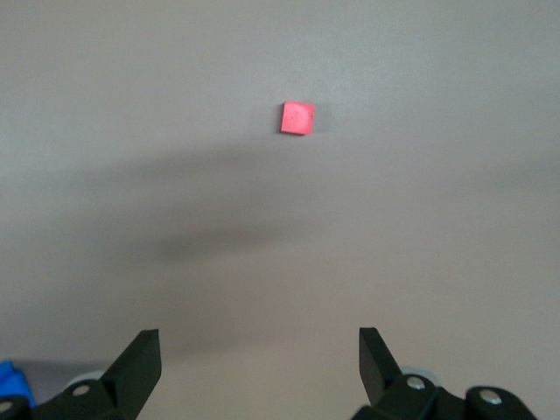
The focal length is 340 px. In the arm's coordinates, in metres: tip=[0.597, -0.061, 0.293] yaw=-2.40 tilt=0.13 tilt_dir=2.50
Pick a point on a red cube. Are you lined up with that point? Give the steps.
Red cube: at (298, 114)
Spot straight below the gripper: (266, 202)
Error right in the picture: about 0.041 m
Error up in the picture: about 0.113 m
Picture right, in the arm's axes = (cos(yaw), sin(yaw)) = (cos(-2.40), sin(-2.40)) = (-0.737, -0.675)
Picture up, in the arm's axes = (-sin(yaw), cos(yaw)) = (0.675, -0.737)
Move = error right * picture right + error up * picture up = 0.041 * (-0.737, -0.675) + 0.113 * (0.675, -0.737) = (0.046, -0.111) m
Goal = tip + move = (0.597, -0.061) + (0.046, -0.111) = (0.643, -0.172) m
Length of the move = sqrt(0.046^2 + (-0.111)^2) = 0.120 m
Lined up (within 0.02 m)? 0.120 >= 0.02, so no
